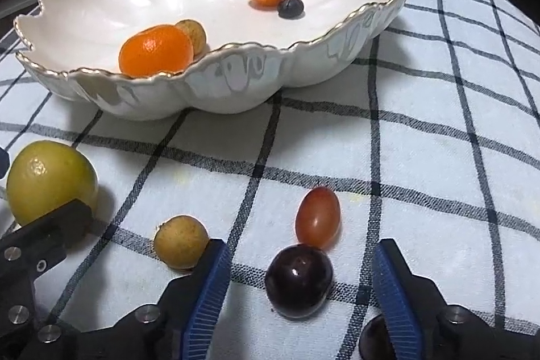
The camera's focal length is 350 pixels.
toward the checked cloth at (455,144), the camera-relative depth direction for the dark plum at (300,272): farther
If the robot picked up the checked cloth at (455,144), it would carry it to the dark plum by moving it to the left in the frame.
With respect to the small tan fruit at (180,241), the checked cloth at (455,144) is positioned to the right in the frame.
For the checked cloth at (455,144) to get to the blueberry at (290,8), it must be dragged across the image to the left.
For the checked cloth at (455,144) versus the dark plum in the camera frame, the vertical direction is up.
The answer for where the dark plum is vertically in the image relative to the blueberry is down.
the dark plum is the destination; in depth from the camera, the blueberry goes closer
